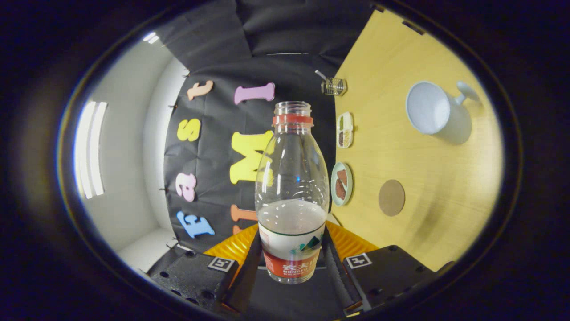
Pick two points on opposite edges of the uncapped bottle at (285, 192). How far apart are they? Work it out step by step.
True span ≈ 5.7 cm
Edges: (255, 192), (329, 192)
Span in the image = 329 - 255 = 74 px
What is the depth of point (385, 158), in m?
0.326
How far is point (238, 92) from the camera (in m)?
0.867
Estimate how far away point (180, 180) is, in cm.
95.2
